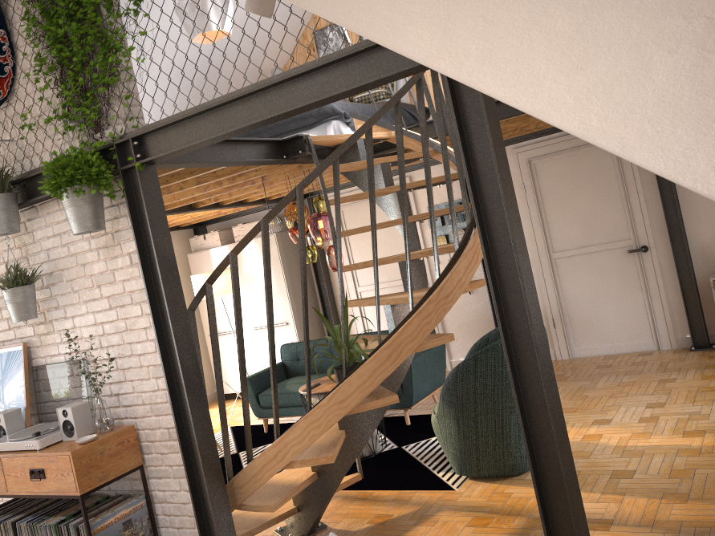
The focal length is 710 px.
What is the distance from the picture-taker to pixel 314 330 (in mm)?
8996

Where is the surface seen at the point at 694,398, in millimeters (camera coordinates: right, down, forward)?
(2548, 984, 5425)

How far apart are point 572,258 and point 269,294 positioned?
4.55 metres

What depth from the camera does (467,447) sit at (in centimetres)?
466

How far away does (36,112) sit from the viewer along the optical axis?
419cm

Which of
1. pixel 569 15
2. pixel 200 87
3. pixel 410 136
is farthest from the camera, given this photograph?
pixel 200 87

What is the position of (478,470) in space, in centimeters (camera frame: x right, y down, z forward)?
(79, 132, 469)

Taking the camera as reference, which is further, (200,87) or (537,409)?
(200,87)

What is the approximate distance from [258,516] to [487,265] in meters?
2.48

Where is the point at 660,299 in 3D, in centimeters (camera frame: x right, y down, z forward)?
(299, 31, 703)

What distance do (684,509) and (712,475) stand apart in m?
0.45

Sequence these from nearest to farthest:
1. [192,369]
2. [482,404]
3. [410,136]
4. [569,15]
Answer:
[569,15] → [192,369] → [482,404] → [410,136]

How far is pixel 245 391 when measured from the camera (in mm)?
3908

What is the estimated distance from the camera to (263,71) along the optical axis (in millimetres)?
8596

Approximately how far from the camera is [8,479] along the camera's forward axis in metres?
4.05

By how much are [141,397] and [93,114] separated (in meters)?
1.59

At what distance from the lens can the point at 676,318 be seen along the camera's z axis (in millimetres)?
7007

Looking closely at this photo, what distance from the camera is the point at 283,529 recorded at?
4.60 m

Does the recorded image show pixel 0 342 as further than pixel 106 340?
Yes

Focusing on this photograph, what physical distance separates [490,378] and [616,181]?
3.51 meters

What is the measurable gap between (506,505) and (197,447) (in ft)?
6.05

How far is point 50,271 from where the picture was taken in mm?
4326

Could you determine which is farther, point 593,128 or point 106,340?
point 106,340
